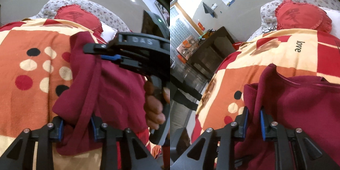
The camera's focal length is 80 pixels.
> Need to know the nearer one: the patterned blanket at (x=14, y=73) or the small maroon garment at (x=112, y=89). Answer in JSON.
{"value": "patterned blanket"}
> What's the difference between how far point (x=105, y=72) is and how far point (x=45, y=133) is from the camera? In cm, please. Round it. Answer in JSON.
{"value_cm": 13}
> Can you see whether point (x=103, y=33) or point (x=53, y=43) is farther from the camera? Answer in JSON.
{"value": "point (x=103, y=33)"}
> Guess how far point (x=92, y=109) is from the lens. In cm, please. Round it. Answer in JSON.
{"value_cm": 9}
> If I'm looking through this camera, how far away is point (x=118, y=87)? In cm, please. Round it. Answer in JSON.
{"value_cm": 19}
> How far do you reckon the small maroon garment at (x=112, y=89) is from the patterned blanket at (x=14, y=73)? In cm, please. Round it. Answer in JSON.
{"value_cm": 21}
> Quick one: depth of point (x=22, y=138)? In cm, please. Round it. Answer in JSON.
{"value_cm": 4}
